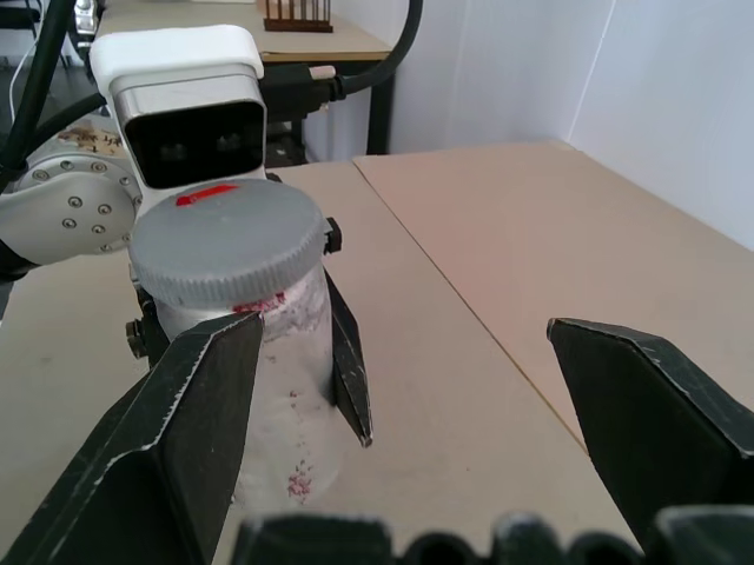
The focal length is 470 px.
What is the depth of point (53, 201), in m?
0.201
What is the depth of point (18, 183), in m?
0.193
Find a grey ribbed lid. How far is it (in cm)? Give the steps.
Position in the image: (226, 247)
Endpoints: (134, 266), (322, 219)
Size in the image = √((322 − 134)² + (266 − 219)²) = 194 px
True size ≈ 4.7 cm
Distance = focal length × true size ÷ size in the image = 470 × 4.7 ÷ 194 = 11.4 cm
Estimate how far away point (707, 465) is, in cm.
6.0
